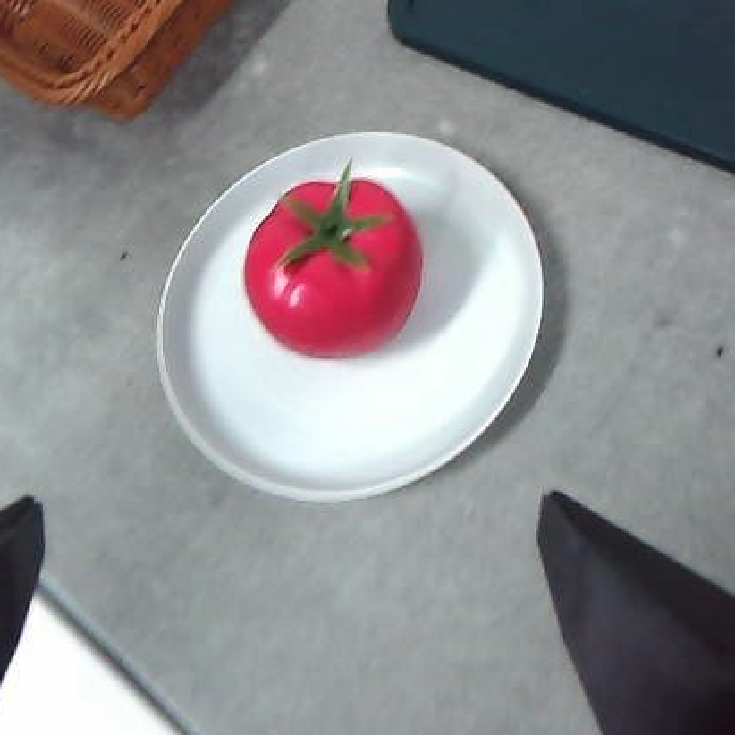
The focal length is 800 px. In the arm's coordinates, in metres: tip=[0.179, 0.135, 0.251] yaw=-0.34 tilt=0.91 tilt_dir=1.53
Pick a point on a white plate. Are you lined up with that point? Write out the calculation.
White plate: at (299, 426)
Spot straight below the gripper: (498, 660)
Error right in the image ~ -0.078 m
Error up in the image ~ 0.102 m
Image right, in the arm's axes = (cos(yaw), sin(yaw)) = (cos(-0.34), sin(-0.34)) = (0.943, -0.333)
Image up, in the arm's axes = (-sin(yaw), cos(yaw)) = (0.333, 0.943)
Move = error right * image right + error up * image up = -0.078 * (0.943, -0.333) + 0.102 * (0.333, 0.943) = (-0.040, 0.122) m
Goal = tip + move = (0.179, 0.135) + (-0.040, 0.122) = (0.139, 0.257) m
Distance to move = sqrt((-0.040)**2 + 0.122**2) = 0.128 m
Lined up (within 0.02 m)? 0.128 >= 0.02, so no
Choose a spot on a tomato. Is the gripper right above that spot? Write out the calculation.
Tomato: at (335, 258)
Spot straight below the gripper: (498, 660)
Error right in the image ~ -0.040 m
Error up in the image ~ 0.150 m
Image right, in the arm's axes = (cos(yaw), sin(yaw)) = (cos(-0.34), sin(-0.34)) = (0.943, -0.333)
Image up, in the arm's axes = (-sin(yaw), cos(yaw)) = (0.333, 0.943)
Move = error right * image right + error up * image up = -0.040 * (0.943, -0.333) + 0.150 * (0.333, 0.943) = (0.012, 0.155) m
Goal = tip + move = (0.179, 0.135) + (0.012, 0.155) = (0.191, 0.290) m
Distance to move = sqrt(0.012**2 + 0.155**2) = 0.155 m
Lined up (within 0.02 m)? 0.155 >= 0.02, so no
